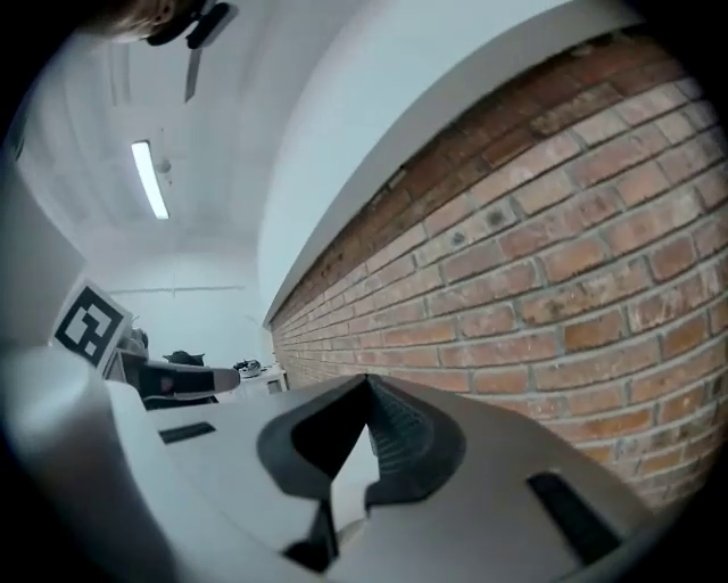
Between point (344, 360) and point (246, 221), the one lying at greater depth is point (246, 221).
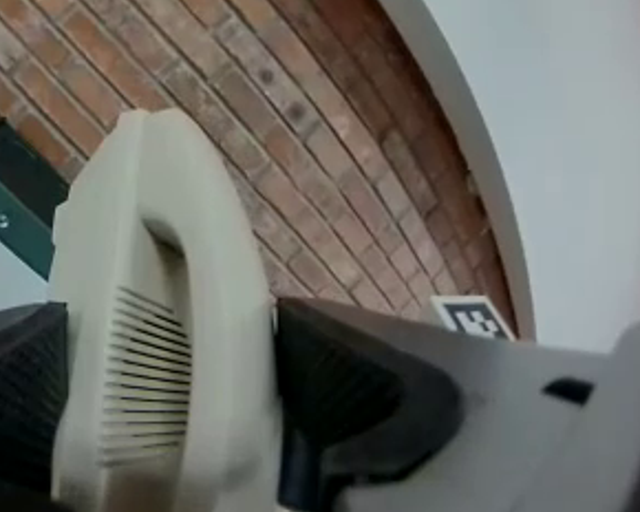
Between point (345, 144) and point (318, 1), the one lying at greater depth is point (345, 144).
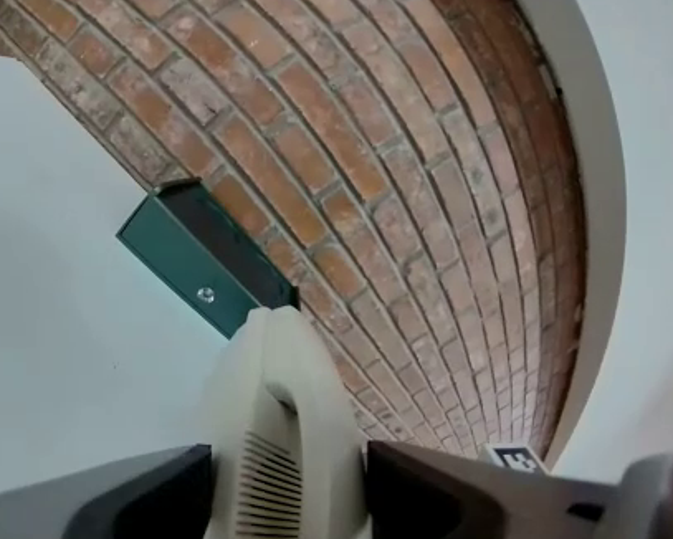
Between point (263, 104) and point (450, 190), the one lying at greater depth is point (450, 190).
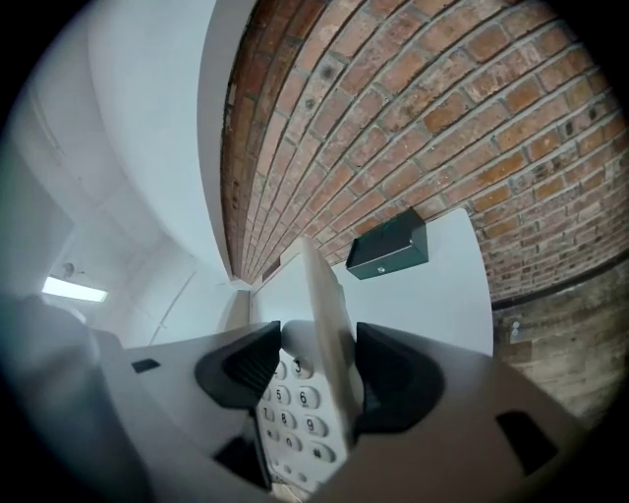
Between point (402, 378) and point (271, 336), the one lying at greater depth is point (271, 336).
